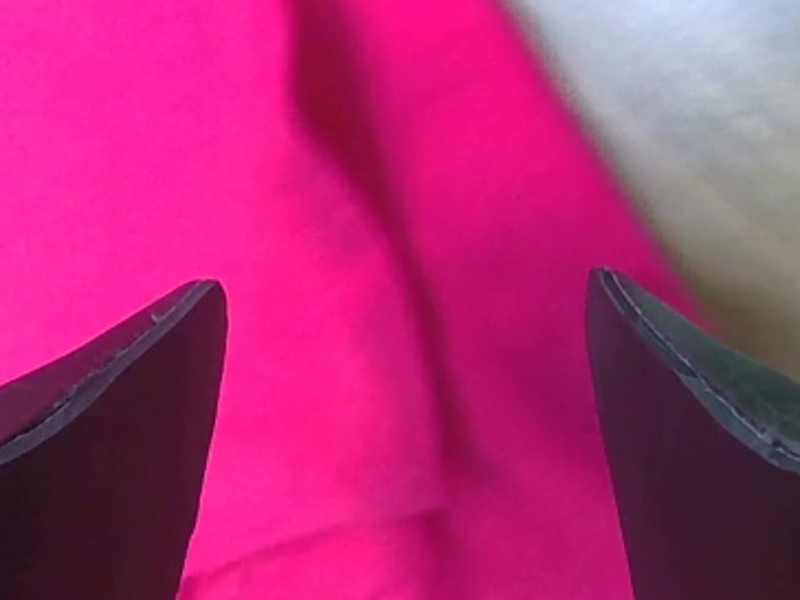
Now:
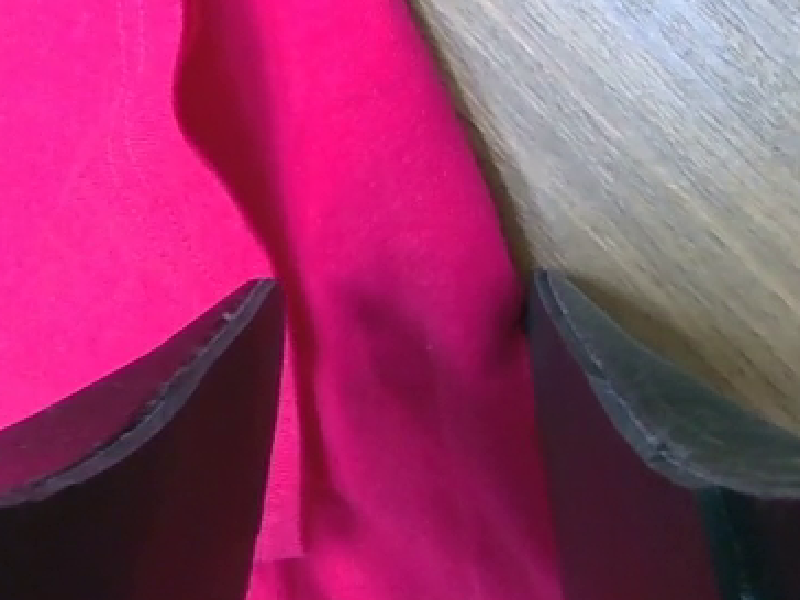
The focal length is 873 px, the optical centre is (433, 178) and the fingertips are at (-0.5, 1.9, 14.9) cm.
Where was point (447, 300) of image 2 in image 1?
[568, 261]
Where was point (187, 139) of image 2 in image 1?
[300, 132]
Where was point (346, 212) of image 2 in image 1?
[457, 185]
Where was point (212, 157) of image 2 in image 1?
[324, 147]
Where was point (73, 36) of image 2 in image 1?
[174, 45]
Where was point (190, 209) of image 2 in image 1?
[305, 194]
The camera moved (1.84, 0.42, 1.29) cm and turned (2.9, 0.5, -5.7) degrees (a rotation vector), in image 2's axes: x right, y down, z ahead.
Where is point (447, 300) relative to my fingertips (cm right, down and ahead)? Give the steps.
In image 1: (568, 261)
Lens distortion: small
Corrected for the turn = (568, 261) rotated by (-2.9, -0.5, 5.7) degrees = (550, 318)
Parallax in x = 550 - 447 = 103 px
Pixels from centre = 550 - 433 = 117 px
Depth = (focal length × move right - pixels from centre × move ahead) / parallax = (873 × 1.84 - 117 × 1.29) / 103 = (1606.32 - 150.93) / 103 = 1455.39 / 103 = 14.1 cm
Right of the camera = (x - centre x) × depth / focal length = (447 - 433) × 14.1 / 873 = 0.2 cm
Down from the camera = (y - centre y) × depth / focal length = (300 - 178) × 14.1 / 873 = 2.0 cm
Offset = (right, down, depth) - fingertips = (0.2, 2.0, 14.1) - (-0.5, 1.9, 14.9) = (0.7, 0.1, -0.8) cm
Between the fingers? yes
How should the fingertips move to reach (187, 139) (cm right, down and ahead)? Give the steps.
In image 1: (300, 132)
Lens distortion: small
Corrected for the turn = (300, 132) rotated by (-2.9, -0.5, 5.7) degrees = (295, 163)
Parallax in x = 295 - 187 = 108 px
Pixels from centre = 295 - 433 = -138 px
Depth = (focal length × move right - pixels from centre × move ahead) / parallax = (873 × 1.84 - (-138) × 1.29) / 108 = (1606.32 - (-178.02)) / 108 = 1784.34 / 108 = 16.5 cm
Right of the camera = (x - centre x) × depth / focal length = (187 - 433) × 16.5 / 873 = -4.6 cm
Down from the camera = (y - centre y) × depth / focal length = (139 - 178) × 16.5 / 873 = -0.7 cm
Offset = (right, down, depth) - fingertips = (-4.6, -0.7, 16.5) - (-0.5, 1.9, 14.9) = (-4.1, -2.6, 1.6) cm
Between the fingers? no
